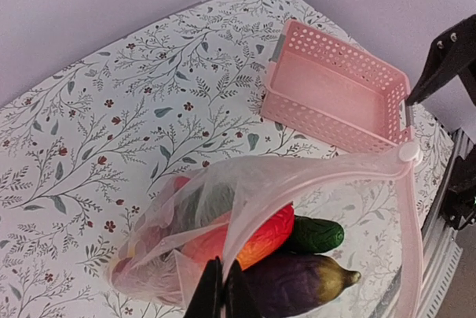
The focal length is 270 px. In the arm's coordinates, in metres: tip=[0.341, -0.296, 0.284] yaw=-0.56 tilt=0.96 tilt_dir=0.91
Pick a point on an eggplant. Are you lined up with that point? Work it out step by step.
Eggplant: pixel (290, 284)
Going straight down, the gripper lands at: (192, 269)
Error right in the picture: about 0.066 m
Error up in the picture: about -0.014 m
Picture right, in the arm's axes = (cos(yaw), sin(yaw)) = (cos(-0.56), sin(-0.56)) = (0.847, -0.531)
Picture up, in the arm's axes = (-sin(yaw), cos(yaw)) = (0.531, 0.847)
Move = error right * picture right + error up * picture up = 0.066 * (0.847, -0.531) + (-0.014) * (0.531, 0.847) = (0.048, -0.047) m
Goal = tip + move = (0.341, -0.296) + (0.048, -0.047) = (0.389, -0.343) m
Distance to move = sqrt(0.048^2 + (-0.047)^2) = 0.067 m
Lined up (within 0.02 m)? 0.067 >= 0.02, so no
